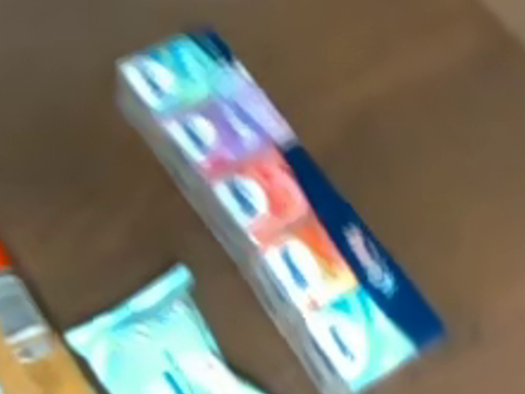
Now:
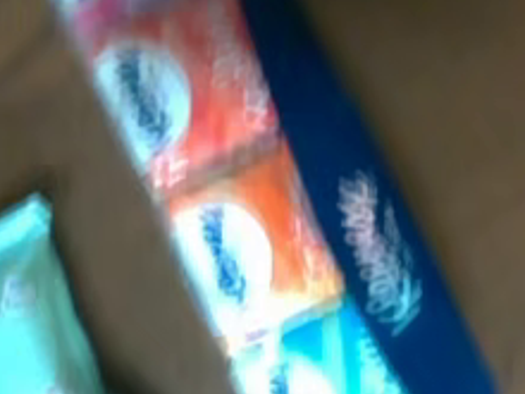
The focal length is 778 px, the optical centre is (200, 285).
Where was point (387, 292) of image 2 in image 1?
[378, 279]
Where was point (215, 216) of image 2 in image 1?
[286, 248]
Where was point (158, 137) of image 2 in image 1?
[252, 217]
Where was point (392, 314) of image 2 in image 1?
[383, 288]
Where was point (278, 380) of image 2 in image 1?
[332, 327]
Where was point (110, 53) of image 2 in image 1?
[222, 183]
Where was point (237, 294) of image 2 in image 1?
[303, 286]
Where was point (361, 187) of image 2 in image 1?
[353, 230]
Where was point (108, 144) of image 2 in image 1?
[208, 247]
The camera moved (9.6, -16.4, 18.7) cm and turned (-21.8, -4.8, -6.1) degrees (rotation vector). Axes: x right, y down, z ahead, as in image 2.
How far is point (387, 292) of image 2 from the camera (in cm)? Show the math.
Same point in image 1: (378, 279)
Lens distortion: small
With the camera's turn undone = (378, 279) rotated by (21.8, 4.8, 6.1) degrees = (482, -11)
Shift in y = -11 - 292 = -303 px
Pixels from centre = -11 - 285 = -296 px
Depth = (focal length * move down - pixels from centre * move ahead) / shift = (778 * (-16.4) - (-296) * 18.7) / (-303) = (-12759.2 - (-5535.2)) / (-303) = -7224 / (-303) = 23.8 cm
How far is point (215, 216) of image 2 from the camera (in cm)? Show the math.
Same point in image 1: (286, 248)
Lens distortion: small
With the camera's turn undone = (286, 248) rotated by (21.8, 4.8, 6.1) degrees = (386, -58)
Shift in y = -58 - 216 = -274 px
Pixels from centre = -58 - 285 = -343 px
Depth = (focal length * move down - pixels from centre * move ahead) / shift = (778 * (-16.4) - (-343) * 18.7) / (-274) = (-12759.2 - (-6414.1)) / (-274) = -6345.1 / (-274) = 23.2 cm
